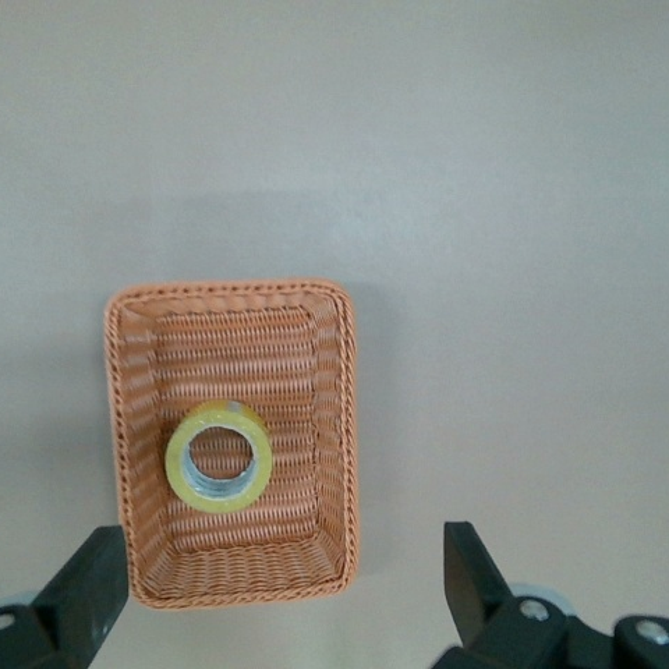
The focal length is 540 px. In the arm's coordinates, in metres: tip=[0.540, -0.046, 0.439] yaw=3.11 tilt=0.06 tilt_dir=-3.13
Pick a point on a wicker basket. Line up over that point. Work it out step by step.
Wicker basket: pixel (269, 344)
Where the gripper would land: (284, 346)
Gap right in the picture ≈ -0.016 m
Gap up in the picture ≈ 0.002 m
Picture right, in the arm's axes = (cos(yaw), sin(yaw)) = (cos(3.11), sin(3.11)) = (-1.000, 0.032)
Picture up, in the arm's axes = (-sin(yaw), cos(yaw)) = (-0.032, -1.000)
Move = gap right · picture right + gap up · picture up = -0.016 · (-1.000, 0.032) + 0.002 · (-0.032, -1.000) = (0.016, -0.003) m
Target = tip + move = (0.540, -0.046) + (0.016, -0.003) = (0.556, -0.049) m
Distance to move = √(0.016² + (-0.003)²) = 0.016 m
Lined up before the move (within 0.02 m)? 0.016 < 0.02, so yes
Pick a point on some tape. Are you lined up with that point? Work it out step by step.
Tape: pixel (213, 495)
Where the gripper would land: (284, 346)
Gap right in the picture ≈ -0.078 m
Gap up in the picture ≈ -0.155 m
Picture right, in the arm's axes = (cos(yaw), sin(yaw)) = (cos(3.11), sin(3.11)) = (-1.000, 0.032)
Picture up, in the arm's axes = (-sin(yaw), cos(yaw)) = (-0.032, -1.000)
Move = gap right · picture right + gap up · picture up = -0.078 · (-1.000, 0.032) + (-0.155) · (-0.032, -1.000) = (0.083, 0.153) m
Target = tip + move = (0.540, -0.046) + (0.083, 0.153) = (0.623, 0.107) m
Distance to move = √(0.083² + 0.153²) = 0.174 m
Lined up (within 0.02 m)? 0.174 ≥ 0.02, so no
